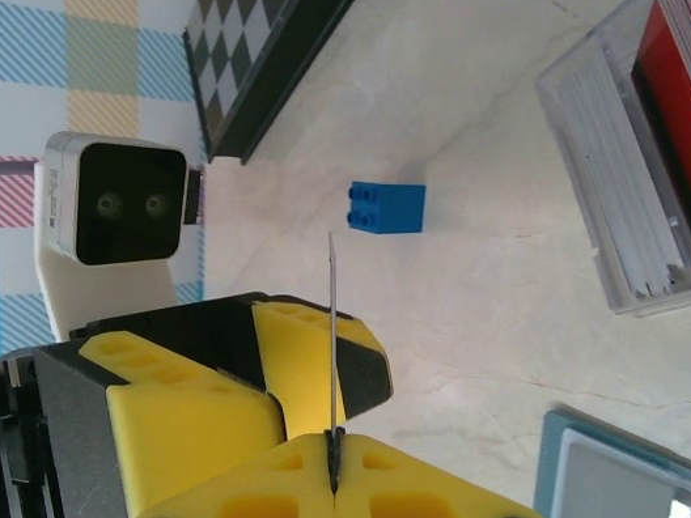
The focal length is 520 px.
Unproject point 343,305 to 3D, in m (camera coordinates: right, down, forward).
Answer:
(-0.002, 0.039, 0.431)

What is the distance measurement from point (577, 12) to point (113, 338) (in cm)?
25.2

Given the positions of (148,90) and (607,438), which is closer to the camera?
(607,438)

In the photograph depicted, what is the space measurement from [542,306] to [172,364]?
20.8 centimetres

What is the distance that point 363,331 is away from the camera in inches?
6.92

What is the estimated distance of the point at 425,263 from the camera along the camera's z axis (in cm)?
34.7

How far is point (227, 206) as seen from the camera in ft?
2.081

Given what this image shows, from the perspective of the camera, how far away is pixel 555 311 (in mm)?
269

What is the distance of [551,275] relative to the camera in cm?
27.0

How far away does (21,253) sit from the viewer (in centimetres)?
63.3

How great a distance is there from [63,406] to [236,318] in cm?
7.8

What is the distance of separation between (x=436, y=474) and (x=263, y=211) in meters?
0.493

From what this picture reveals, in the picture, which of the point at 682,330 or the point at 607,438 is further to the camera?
the point at 607,438

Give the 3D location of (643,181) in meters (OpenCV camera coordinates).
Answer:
(0.100, -0.026, 0.176)

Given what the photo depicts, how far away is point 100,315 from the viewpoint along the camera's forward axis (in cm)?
18.4

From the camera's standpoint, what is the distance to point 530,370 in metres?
0.282

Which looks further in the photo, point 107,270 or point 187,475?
point 107,270

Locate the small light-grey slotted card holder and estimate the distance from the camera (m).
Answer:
[594,177], 0.191 m
